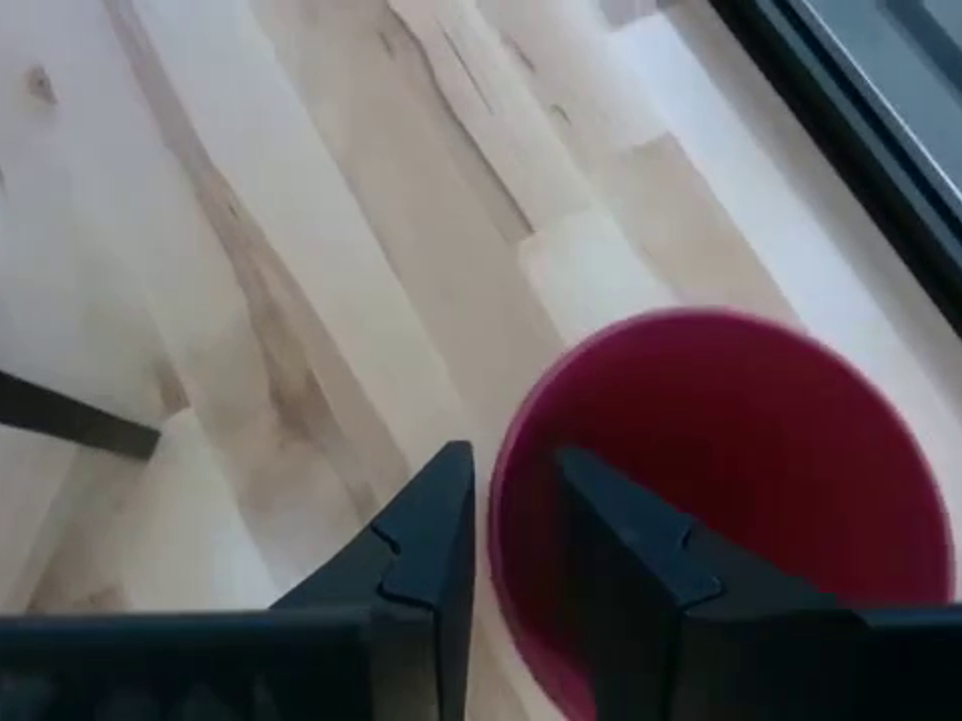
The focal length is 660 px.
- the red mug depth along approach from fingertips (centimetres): 3.1
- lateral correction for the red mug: right
